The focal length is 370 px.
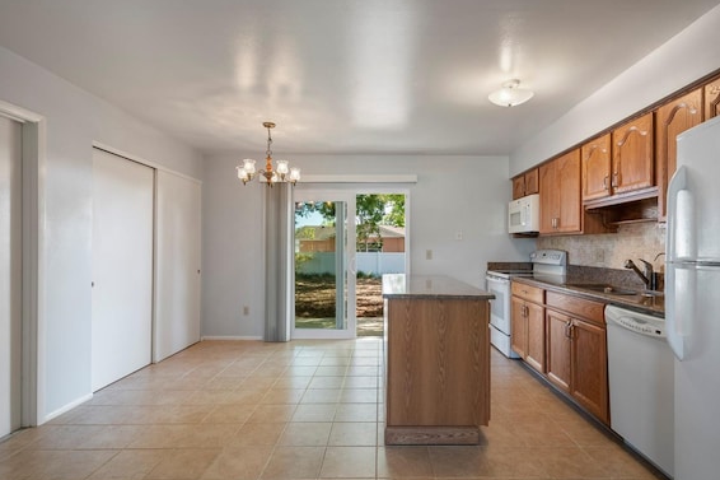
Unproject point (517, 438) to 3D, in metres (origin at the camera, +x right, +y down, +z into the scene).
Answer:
(0.99, 1.25, 2.28)

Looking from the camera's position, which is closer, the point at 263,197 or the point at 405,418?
the point at 405,418

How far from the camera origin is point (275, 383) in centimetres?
325

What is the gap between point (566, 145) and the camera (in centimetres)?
318

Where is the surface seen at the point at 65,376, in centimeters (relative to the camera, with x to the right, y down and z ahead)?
(-210, 97, 274)

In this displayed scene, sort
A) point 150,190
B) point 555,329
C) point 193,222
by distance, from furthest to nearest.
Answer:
1. point 193,222
2. point 150,190
3. point 555,329

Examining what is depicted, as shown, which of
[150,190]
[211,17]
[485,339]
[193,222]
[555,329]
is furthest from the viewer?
[193,222]

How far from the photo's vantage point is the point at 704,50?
1.75 m

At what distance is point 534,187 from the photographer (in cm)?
395

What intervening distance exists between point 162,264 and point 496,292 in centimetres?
368

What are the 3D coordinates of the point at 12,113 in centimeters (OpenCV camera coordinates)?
(-214, -78, 236)

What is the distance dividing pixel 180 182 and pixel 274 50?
8.55 feet

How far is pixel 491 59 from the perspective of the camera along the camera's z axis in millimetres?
2219

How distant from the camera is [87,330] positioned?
2.93 m

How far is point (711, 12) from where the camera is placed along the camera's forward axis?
169 cm

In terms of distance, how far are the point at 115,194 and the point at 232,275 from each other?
68.4 inches

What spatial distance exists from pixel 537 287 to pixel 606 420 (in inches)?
46.7

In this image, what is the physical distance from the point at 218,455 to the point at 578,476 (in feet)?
6.53

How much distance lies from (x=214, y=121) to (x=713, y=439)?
3882mm

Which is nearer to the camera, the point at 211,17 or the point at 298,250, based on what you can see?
the point at 211,17

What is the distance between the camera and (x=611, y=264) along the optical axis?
10.2 feet

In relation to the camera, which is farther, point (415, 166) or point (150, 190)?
point (415, 166)

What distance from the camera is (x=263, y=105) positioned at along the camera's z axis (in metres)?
3.05
